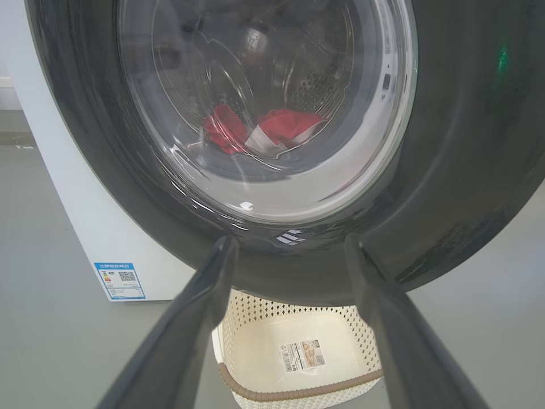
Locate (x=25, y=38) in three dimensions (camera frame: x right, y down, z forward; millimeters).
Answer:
(-267, -179, 296)

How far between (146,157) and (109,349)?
394mm

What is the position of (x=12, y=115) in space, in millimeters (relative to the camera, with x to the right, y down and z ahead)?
(-1005, -345, 1080)

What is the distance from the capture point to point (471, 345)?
1.753 feet

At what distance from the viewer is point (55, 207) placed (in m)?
0.829

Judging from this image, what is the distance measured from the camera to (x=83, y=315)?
577mm

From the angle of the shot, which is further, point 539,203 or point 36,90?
point 539,203

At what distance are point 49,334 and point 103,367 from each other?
141mm

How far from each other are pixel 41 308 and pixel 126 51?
22.28 inches

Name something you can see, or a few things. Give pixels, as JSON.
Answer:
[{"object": "red clothes", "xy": [279, 127]}]

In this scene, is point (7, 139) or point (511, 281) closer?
point (511, 281)

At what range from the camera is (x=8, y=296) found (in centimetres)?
60.1

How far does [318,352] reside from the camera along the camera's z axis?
52.3 centimetres

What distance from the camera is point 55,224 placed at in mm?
780

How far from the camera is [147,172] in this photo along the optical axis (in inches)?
14.21

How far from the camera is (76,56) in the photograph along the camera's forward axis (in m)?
0.280

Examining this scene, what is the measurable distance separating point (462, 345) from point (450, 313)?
0.233 ft

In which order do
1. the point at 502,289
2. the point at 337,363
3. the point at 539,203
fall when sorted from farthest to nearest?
the point at 539,203
the point at 502,289
the point at 337,363
